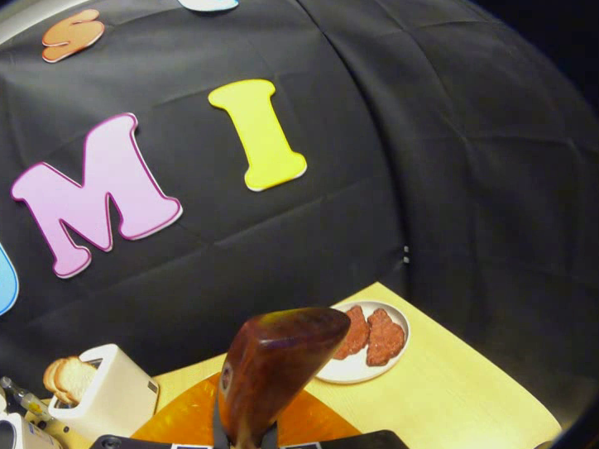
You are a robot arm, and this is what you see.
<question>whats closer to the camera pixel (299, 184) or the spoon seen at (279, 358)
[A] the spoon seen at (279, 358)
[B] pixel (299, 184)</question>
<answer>[A] the spoon seen at (279, 358)</answer>
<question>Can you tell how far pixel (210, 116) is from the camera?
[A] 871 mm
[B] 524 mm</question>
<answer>[B] 524 mm</answer>
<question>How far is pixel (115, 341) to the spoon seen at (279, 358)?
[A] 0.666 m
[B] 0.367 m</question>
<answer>[A] 0.666 m</answer>
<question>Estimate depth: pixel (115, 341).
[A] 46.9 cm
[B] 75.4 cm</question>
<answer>[A] 46.9 cm</answer>
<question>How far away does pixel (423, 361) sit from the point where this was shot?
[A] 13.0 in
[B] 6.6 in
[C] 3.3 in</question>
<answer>[A] 13.0 in</answer>
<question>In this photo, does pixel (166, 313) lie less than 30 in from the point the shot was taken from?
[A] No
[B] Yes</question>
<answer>[B] Yes</answer>
